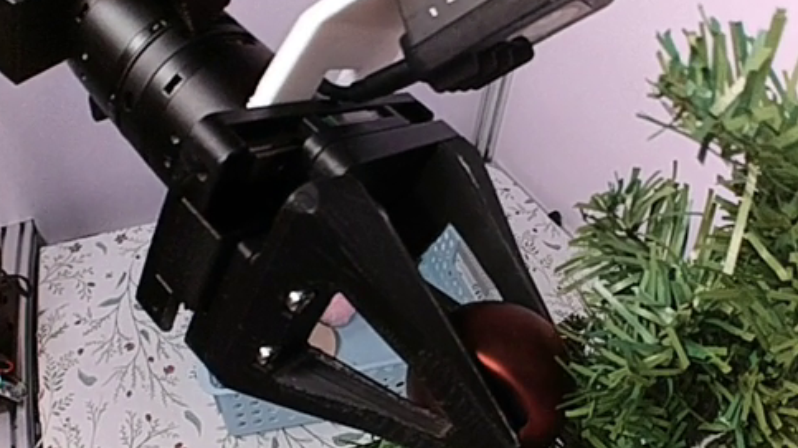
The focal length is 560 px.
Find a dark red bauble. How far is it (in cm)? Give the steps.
Location: (517, 349)
Opposite edges: (490, 302), (561, 426)
Span in pixels = √((561 − 490)² + (426 − 302)²) = 143 px
True span ≈ 3.9 cm
Distance = focal length × true span / span in pixels = 560 × 3.9 / 143 = 15.3 cm
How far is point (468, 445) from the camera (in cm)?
13.1
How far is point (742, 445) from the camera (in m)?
0.13
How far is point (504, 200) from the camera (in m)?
0.85
